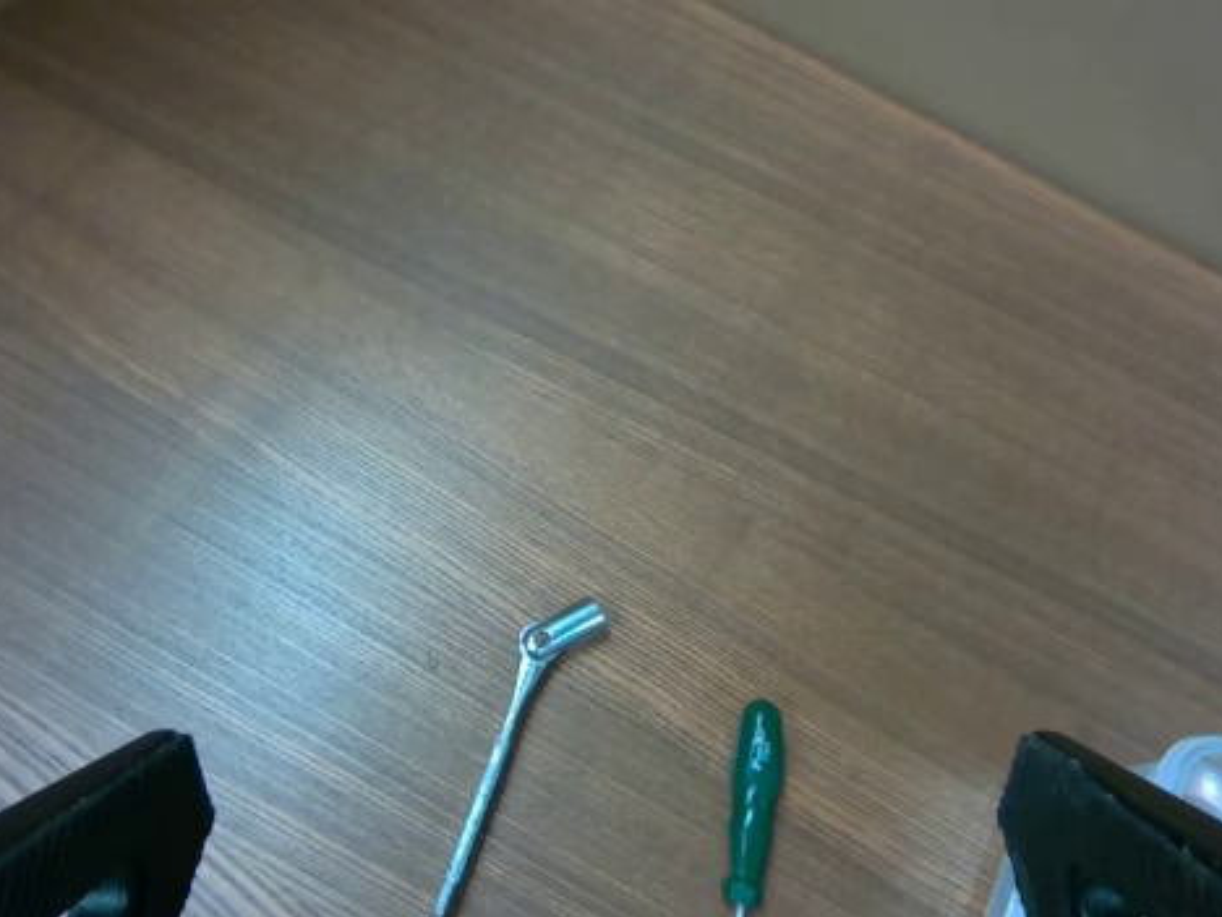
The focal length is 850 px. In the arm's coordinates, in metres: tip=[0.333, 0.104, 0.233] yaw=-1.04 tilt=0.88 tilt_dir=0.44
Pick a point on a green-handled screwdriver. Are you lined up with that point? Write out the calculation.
Green-handled screwdriver: at (758, 758)
Going straight down, the gripper lands at: (534, 823)
Error right in the image: about 0.086 m
Error up in the image: about 0.024 m
Image right, in the arm's axes = (cos(yaw), sin(yaw)) = (cos(-1.04), sin(-1.04)) = (0.506, -0.862)
Image up, in the arm's axes = (-sin(yaw), cos(yaw)) = (0.862, 0.506)
Move = error right * image right + error up * image up = 0.086 * (0.506, -0.862) + 0.024 * (0.862, 0.506) = (0.064, -0.062) m
New position = tip + move = (0.333, 0.104) + (0.064, -0.062) = (0.397, 0.042) m
Distance to move = sqrt(0.064^2 + (-0.062)^2) = 0.089 m
Lined up (within 0.02 m)? 0.089 >= 0.02, so no
